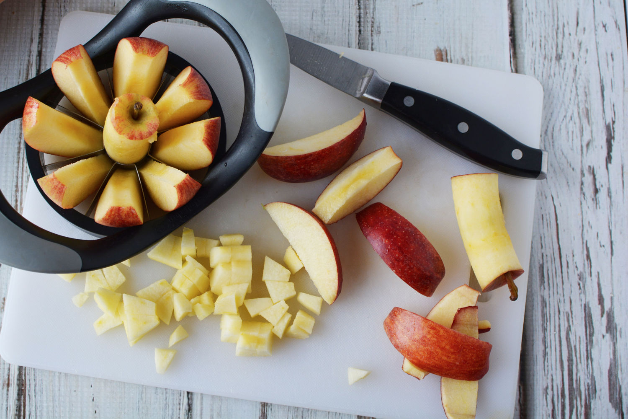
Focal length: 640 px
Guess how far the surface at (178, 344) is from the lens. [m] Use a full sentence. The estimated depth of the surface at (178, 344) from the camera is 0.410 metres.
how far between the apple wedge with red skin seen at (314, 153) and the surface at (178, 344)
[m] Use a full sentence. Measured in 3D, the distance from the apple wedge with red skin seen at (314, 153) to the surface at (178, 344) is 0.149 metres.
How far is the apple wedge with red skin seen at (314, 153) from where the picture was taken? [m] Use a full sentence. The camera sees the apple wedge with red skin seen at (314, 153) at a depth of 0.391 metres.
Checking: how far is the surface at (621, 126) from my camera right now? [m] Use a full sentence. The surface at (621, 126) lies at roughly 0.449 metres from the camera.
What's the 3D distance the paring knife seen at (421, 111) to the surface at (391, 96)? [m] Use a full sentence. The distance of the paring knife seen at (421, 111) from the surface at (391, 96) is about 0.022 metres.
